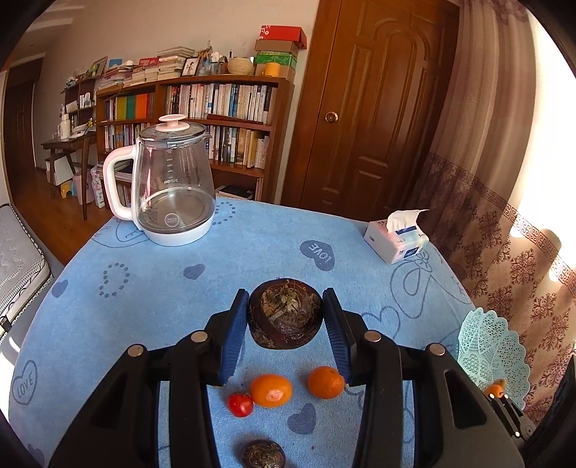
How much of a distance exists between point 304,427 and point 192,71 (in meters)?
1.501

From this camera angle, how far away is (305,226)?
0.456m

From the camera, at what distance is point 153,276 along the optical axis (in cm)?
27.9

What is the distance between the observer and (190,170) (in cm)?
31.3

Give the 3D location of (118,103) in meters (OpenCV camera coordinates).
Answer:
(-1.333, -1.066, 1.136)

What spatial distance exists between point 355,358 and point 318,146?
1.318 metres

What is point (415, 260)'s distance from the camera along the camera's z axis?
1.396ft

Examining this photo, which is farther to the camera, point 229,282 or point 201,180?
point 201,180

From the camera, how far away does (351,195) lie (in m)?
1.341

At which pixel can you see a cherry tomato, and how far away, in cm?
[240,405], 15.9 cm

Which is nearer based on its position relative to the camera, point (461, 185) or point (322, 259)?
point (322, 259)

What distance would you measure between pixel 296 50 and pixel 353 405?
1.410 metres

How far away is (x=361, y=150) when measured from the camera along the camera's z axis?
1.187 metres

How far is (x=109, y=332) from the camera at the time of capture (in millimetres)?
188

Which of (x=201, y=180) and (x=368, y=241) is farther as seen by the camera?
(x=368, y=241)

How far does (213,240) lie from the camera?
14.63 inches

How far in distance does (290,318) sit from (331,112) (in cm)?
128.8

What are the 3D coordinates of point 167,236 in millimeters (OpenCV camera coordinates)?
(-190, -1, 322)

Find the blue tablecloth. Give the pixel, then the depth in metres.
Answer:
[251, 245], 0.379 metres
